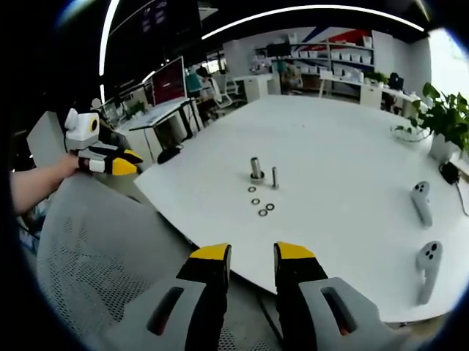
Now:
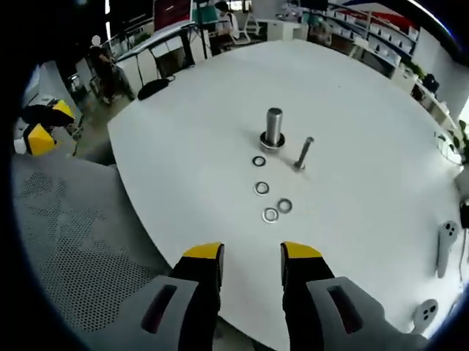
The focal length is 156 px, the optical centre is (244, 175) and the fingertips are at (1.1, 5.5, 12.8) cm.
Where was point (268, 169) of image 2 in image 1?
[258, 192]
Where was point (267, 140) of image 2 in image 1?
[254, 176]
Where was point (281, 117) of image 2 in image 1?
[258, 162]
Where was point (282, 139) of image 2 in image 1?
[262, 174]
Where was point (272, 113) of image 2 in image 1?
[253, 160]
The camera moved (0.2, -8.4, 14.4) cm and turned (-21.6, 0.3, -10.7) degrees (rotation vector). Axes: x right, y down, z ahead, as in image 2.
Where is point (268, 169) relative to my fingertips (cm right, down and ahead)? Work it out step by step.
In image 1: (258, 192)
Lens distortion: small
With the camera's turn undone = (258, 192) rotated by (21.6, -0.3, 10.7) degrees = (260, 135)
Disparity in y = 135 - 169 = -34 px
Pixels from centre = 135 - 175 = -40 px
Depth = (focal length * move down - pixels from centre * move ahead) / disparity = (156 * (-8.4) - (-40) * 14.4) / (-34) = (-1310.4 - (-576)) / (-34) = -734.4 / (-34) = 21.6 cm
Right of the camera = (x - centre x) * depth / focal length = (268 - 244) * 21.6 / 156 = 3.3 cm
Down from the camera = (y - centre y) * depth / focal length = (169 - 175) * 21.6 / 156 = -0.8 cm
From the fingertips = (right, down, depth) - fingertips = (3.3, -0.8, 21.6) - (1.1, 5.5, 12.8) = (2.2, -6.3, 8.8) cm
Between the fingers? no
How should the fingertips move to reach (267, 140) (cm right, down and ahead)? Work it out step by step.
In image 1: (254, 176)
Lens distortion: small
With the camera's turn undone = (254, 176) rotated by (21.6, -0.3, 10.7) degrees = (259, 117)
Disparity in y = 117 - 140 = -23 px
Pixels from centre = 117 - 175 = -58 px
Depth = (focal length * move down - pixels from centre * move ahead) / disparity = (156 * (-8.4) - (-58) * 14.4) / (-23) = (-1310.4 - (-835.2)) / (-23) = -475.2 / (-23) = 20.7 cm
Right of the camera: about 3.0 cm
Down from the camera: about -4.9 cm
From the fingertips = (right, down, depth) - fingertips = (3.0, -4.9, 20.7) - (1.1, 5.5, 12.8) = (1.9, -10.4, 7.9) cm
Between the fingers? no
